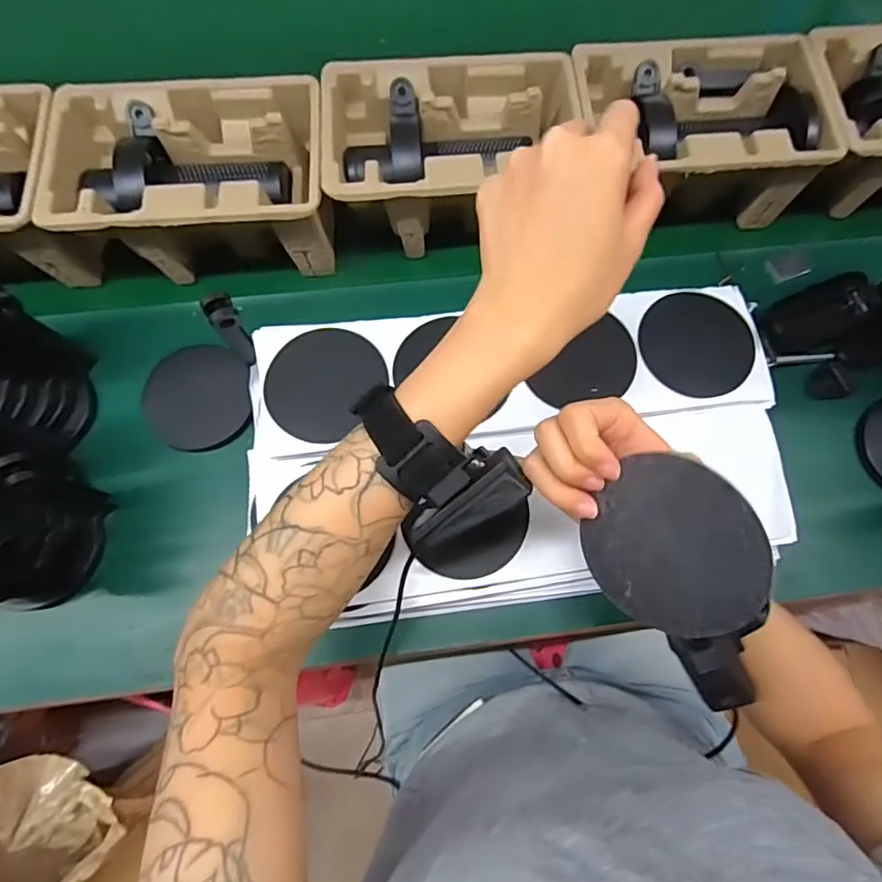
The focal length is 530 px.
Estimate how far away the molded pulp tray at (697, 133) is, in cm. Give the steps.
Endpoints: (583, 113), (833, 113)
Physical size ≈ 24.7 cm
Apparent size = 833 - 583 = 250 px
Depth = focal length · physical size / apparent size = 530 · 24.7 / 250 = 52.4 cm
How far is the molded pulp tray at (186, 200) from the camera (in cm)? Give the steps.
Endpoints: (32, 209), (330, 211)
Physical size ≈ 27.7 cm
Apparent size = √((330 - 32)² + (211 - 209)²) = 298 px
Depth = focal length · physical size / apparent size = 530 · 27.7 / 298 = 49.3 cm
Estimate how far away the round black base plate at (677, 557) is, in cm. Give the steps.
Endpoints: (581, 547), (771, 547)
Physical size ≈ 9.4 cm
Apparent size = 771 - 581 = 190 px
Depth = focal length · physical size / apparent size = 530 · 9.4 / 190 = 26.2 cm
